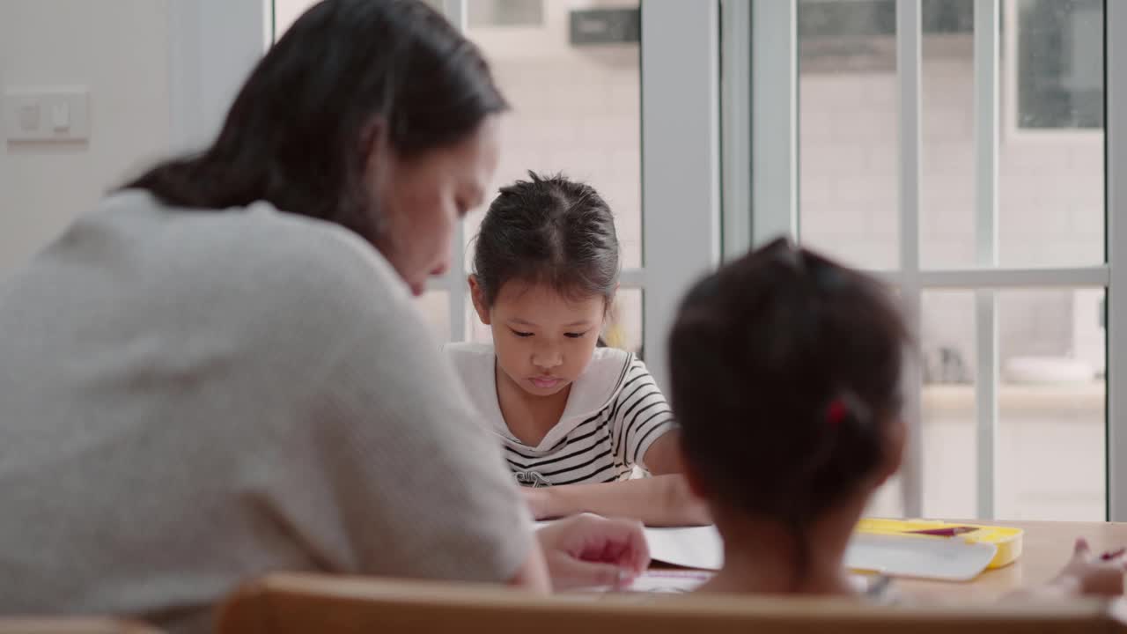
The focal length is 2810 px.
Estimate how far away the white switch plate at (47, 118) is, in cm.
332.6
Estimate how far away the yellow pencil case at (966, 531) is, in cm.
261.1
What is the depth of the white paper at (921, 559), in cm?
255.5
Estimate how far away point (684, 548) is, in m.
2.594
